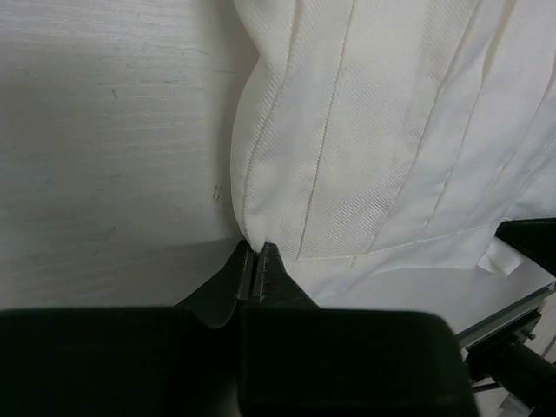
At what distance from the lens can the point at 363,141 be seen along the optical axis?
0.485ft

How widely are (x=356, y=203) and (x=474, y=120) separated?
79mm

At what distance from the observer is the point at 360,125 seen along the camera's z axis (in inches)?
5.64

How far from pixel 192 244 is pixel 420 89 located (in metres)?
0.117

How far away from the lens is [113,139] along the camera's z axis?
101 millimetres

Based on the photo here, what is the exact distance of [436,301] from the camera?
0.939 feet

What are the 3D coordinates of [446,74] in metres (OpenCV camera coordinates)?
(0.078, -0.061, 0.150)

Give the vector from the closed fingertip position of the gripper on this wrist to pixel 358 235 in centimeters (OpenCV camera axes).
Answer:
(5.0, -0.4, 2.5)

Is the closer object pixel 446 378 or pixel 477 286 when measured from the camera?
pixel 446 378

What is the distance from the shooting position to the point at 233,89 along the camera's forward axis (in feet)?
0.369

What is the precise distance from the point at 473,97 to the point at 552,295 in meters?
0.488

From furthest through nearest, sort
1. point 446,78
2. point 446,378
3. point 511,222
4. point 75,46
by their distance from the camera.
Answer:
point 511,222 → point 446,78 → point 75,46 → point 446,378

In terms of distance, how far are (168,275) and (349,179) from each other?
0.088 m

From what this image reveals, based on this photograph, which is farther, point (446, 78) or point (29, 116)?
point (446, 78)

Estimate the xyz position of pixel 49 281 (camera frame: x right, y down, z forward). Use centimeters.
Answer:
(-7.3, 2.3, 11.0)

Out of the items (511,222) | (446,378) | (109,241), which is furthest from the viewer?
(511,222)

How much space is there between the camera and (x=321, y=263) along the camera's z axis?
176 millimetres

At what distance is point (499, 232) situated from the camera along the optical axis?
0.262 m

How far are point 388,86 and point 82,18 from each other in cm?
11.0

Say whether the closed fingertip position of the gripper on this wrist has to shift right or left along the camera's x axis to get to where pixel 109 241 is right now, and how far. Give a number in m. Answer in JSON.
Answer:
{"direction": "left", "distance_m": 0.049}

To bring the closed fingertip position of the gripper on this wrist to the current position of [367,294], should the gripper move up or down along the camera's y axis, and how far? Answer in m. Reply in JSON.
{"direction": "down", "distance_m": 0.038}

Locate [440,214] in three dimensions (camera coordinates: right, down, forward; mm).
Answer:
(101, 1, 203)

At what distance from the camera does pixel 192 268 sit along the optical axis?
0.454 ft

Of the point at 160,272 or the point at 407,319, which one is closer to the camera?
the point at 407,319

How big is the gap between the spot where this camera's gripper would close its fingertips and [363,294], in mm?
103

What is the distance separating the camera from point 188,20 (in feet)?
0.315

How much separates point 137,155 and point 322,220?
0.087 metres
